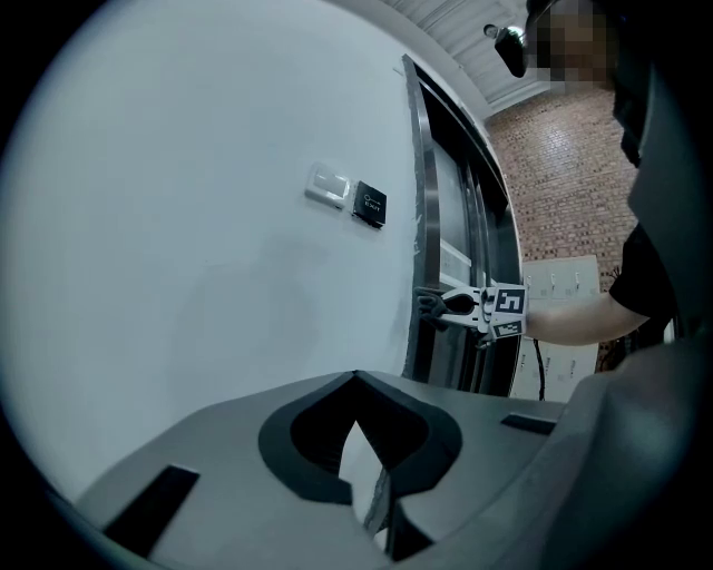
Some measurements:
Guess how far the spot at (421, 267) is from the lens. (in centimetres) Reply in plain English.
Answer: The distance from the camera to the spot at (421, 267) is 40.1 cm.
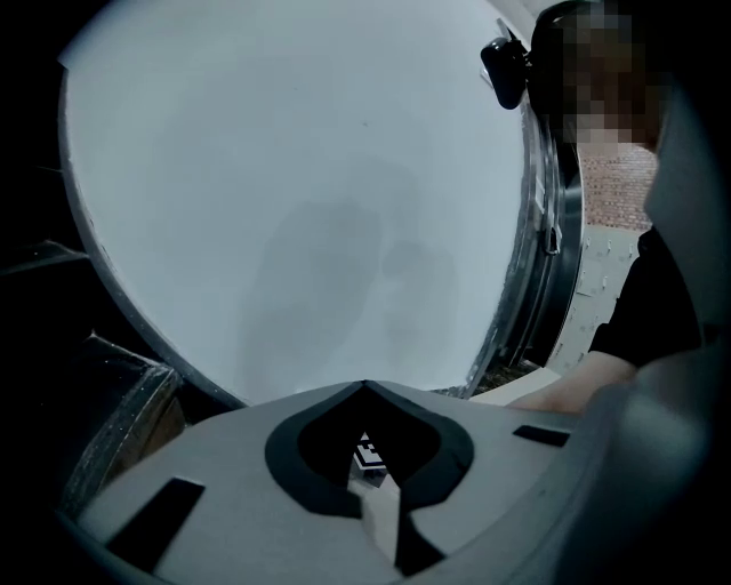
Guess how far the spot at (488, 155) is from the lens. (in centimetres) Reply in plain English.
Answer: The distance from the camera to the spot at (488, 155) is 40.0 cm.
